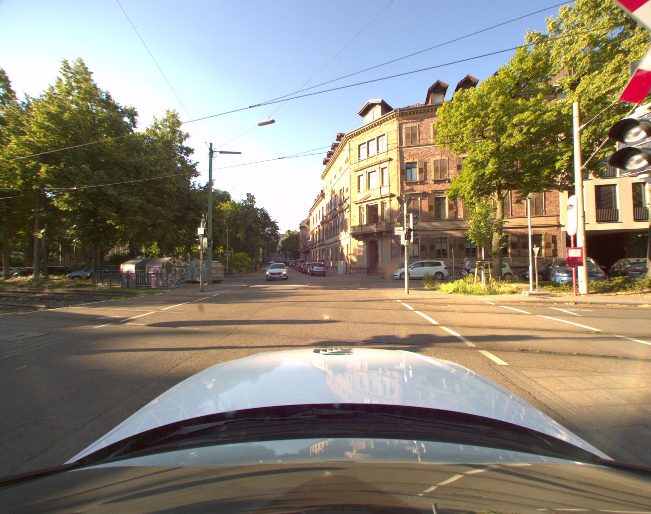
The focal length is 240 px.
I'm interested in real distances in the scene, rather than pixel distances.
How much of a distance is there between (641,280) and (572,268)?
216cm

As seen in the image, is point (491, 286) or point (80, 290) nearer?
point (491, 286)

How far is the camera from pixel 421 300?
9071 millimetres

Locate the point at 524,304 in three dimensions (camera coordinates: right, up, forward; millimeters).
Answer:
(6531, -1614, 8197)

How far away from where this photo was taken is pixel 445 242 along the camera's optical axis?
24.0 m

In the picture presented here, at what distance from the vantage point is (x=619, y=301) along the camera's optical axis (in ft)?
25.8

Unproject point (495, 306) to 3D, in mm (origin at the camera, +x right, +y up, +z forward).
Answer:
(5374, -1622, 7934)

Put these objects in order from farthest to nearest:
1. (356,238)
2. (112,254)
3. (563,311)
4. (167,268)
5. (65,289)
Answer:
(112,254) → (356,238) → (65,289) → (167,268) → (563,311)

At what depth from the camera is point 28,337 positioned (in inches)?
200

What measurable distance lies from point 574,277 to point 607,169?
12603mm

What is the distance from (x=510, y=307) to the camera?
24.6ft

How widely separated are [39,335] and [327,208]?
3881 centimetres

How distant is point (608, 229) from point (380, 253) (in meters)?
19.4

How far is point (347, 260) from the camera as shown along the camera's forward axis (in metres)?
31.1

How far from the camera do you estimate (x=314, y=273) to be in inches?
1106

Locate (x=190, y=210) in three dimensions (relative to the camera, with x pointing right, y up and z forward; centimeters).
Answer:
(-1222, 387, 2137)

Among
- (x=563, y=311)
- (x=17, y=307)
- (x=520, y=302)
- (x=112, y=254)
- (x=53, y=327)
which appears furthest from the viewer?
(x=112, y=254)

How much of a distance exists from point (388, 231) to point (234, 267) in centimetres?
2125

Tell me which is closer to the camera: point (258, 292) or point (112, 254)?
point (258, 292)

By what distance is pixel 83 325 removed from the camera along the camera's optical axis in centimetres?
594

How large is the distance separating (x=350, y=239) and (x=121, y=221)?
21.0 meters

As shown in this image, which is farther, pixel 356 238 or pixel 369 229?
pixel 356 238

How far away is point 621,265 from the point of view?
12803 mm
